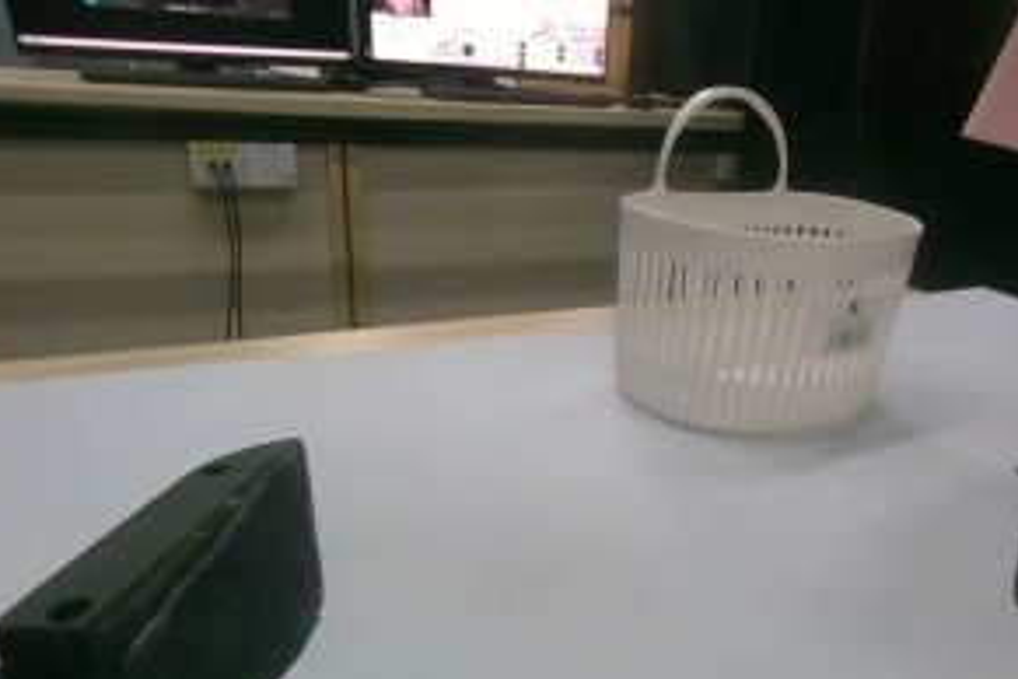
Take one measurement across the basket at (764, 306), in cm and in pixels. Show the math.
Real span ≈ 14.2 cm
Opposite edges: (620, 227), (896, 314)
Span in the image = √((896 − 620)² + (314 − 227)²) = 289 px
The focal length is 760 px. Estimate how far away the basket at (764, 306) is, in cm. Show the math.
Distance = focal length × real span ÷ span in the image = 760 × 14.2 ÷ 289 = 37.3 cm
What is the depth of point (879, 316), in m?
0.37
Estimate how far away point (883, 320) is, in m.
0.37
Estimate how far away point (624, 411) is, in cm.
39.1
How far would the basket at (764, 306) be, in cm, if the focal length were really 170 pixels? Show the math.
Distance = focal length × real span ÷ span in the image = 170 × 14.2 ÷ 289 = 8.4 cm
